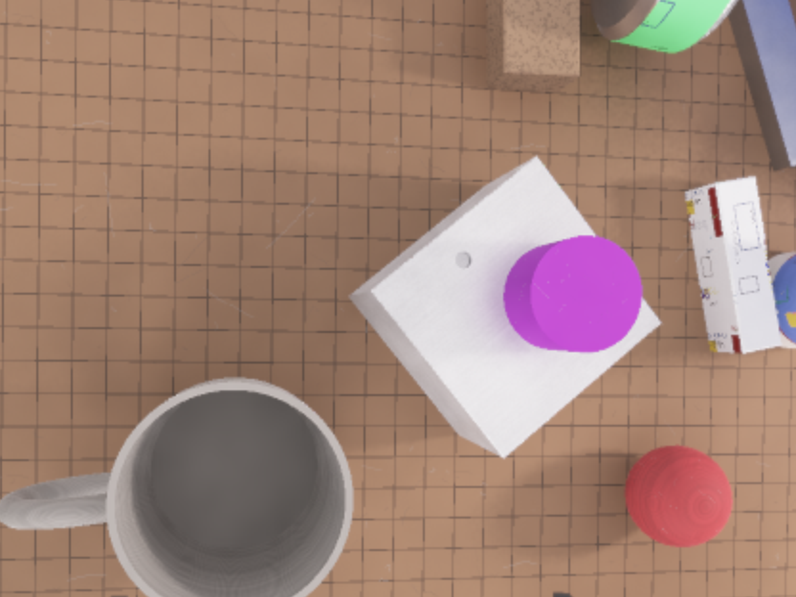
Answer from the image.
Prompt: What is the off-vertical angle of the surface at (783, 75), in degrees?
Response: 90

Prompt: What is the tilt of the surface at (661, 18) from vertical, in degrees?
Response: 17

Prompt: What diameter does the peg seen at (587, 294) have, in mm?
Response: 39

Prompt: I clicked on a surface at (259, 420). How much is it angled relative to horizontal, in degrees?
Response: 0

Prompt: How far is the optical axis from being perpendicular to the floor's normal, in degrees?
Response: 79

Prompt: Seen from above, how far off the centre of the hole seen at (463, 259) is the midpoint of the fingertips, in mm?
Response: 91

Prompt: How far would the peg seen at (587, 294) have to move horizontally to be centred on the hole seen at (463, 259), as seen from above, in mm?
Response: 37

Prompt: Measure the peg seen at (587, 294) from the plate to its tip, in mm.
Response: 27

